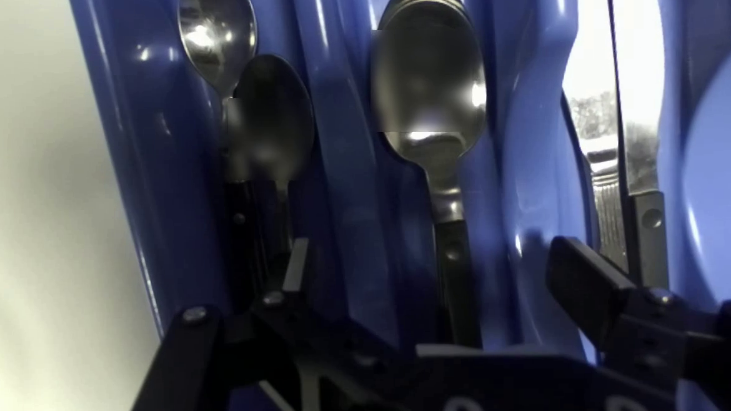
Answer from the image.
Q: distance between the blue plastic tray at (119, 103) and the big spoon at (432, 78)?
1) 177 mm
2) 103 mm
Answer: 2
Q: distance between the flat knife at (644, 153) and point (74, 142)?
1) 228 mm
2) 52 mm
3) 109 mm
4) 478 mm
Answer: 1
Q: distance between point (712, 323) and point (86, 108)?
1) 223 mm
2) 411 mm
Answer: 1
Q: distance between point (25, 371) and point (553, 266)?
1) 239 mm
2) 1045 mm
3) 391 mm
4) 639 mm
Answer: 1
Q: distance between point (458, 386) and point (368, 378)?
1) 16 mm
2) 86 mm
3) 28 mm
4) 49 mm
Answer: 1
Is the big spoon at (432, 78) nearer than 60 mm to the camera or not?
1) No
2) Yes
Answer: 1
